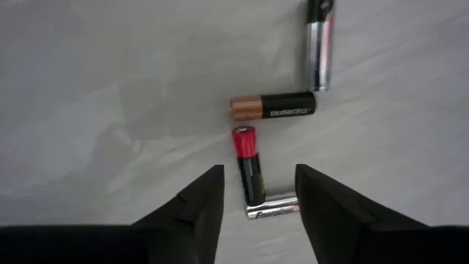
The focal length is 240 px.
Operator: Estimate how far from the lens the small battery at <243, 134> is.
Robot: Maybe 0.135 metres.
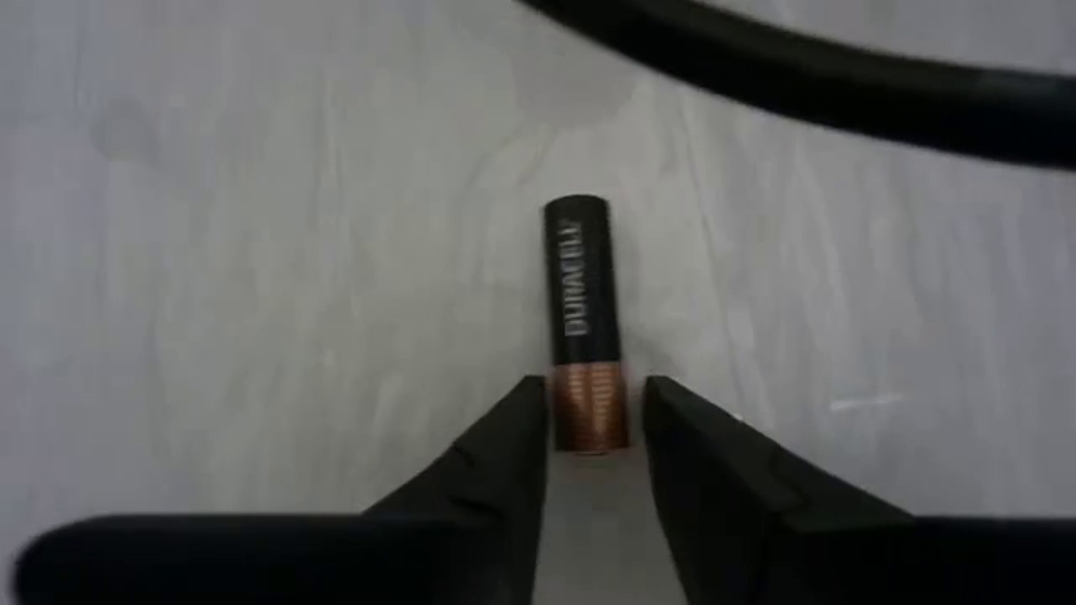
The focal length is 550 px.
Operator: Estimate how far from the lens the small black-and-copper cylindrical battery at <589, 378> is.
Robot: Maybe 0.099 metres.
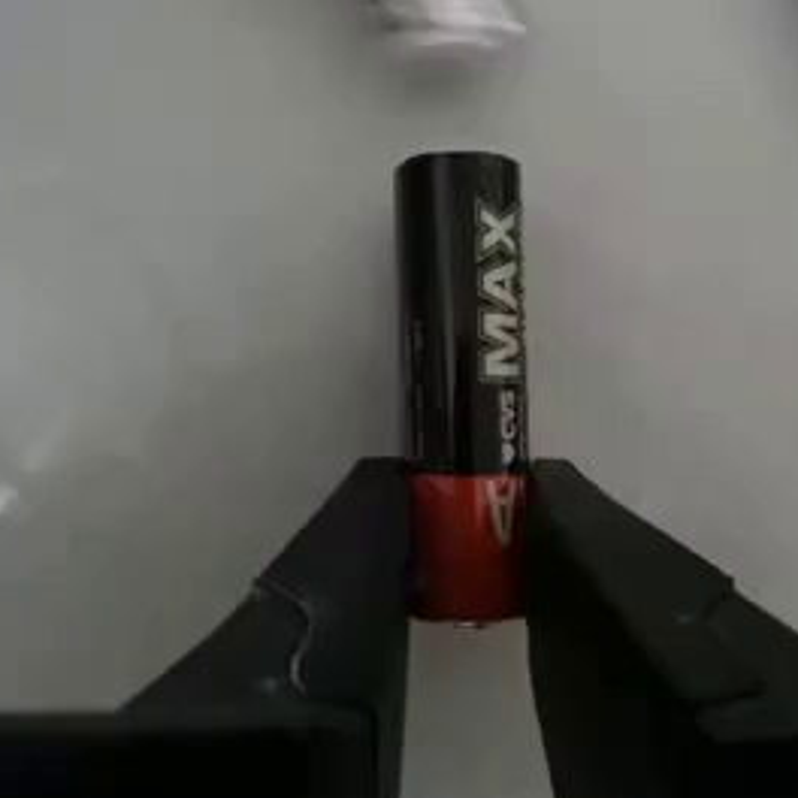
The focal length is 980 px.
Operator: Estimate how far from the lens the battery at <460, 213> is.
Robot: Maybe 0.100 metres.
